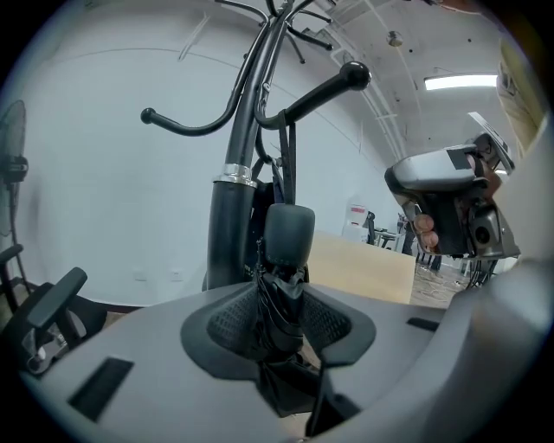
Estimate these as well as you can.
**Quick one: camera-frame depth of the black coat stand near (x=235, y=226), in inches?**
5.3 in

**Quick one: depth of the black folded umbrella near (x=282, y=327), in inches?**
3.7 in

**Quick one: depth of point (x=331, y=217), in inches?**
75.0 in

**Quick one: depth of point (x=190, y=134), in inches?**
4.8 in

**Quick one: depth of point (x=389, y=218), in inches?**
151.9 in

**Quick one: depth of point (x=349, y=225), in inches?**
83.2 in

